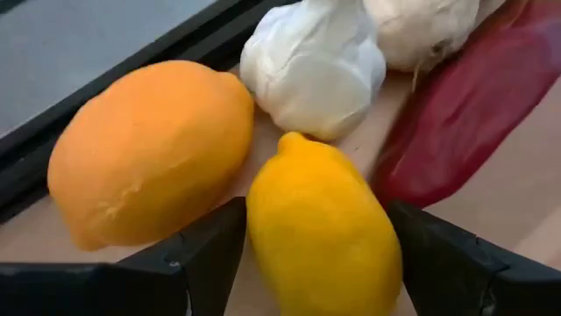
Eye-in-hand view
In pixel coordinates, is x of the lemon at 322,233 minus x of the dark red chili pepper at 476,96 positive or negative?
negative
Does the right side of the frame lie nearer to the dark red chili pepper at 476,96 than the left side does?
yes
